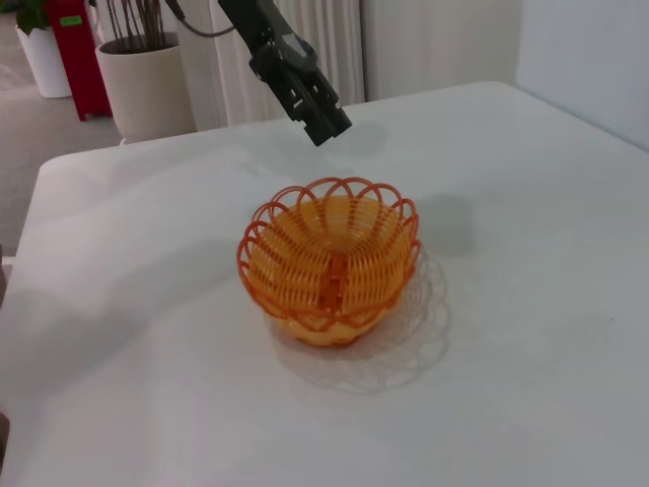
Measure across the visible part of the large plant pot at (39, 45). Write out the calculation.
True span ≈ 30.9 cm
Edge pixels: (34, 30), (58, 97)
Span in pixels = √((58 - 34)² + (97 - 30)²) = 71 px
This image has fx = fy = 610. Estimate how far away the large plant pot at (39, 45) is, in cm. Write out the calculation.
Distance from the camera = focal length × true span / span in pixels = 610 × 30.9 / 71 = 265.5 cm
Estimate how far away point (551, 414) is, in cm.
32.9
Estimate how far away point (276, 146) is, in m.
0.688
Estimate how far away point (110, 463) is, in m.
0.324
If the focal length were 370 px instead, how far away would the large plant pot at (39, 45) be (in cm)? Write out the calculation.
Distance from the camera = focal length × true span / span in pixels = 370 × 30.9 / 71 = 161.0 cm
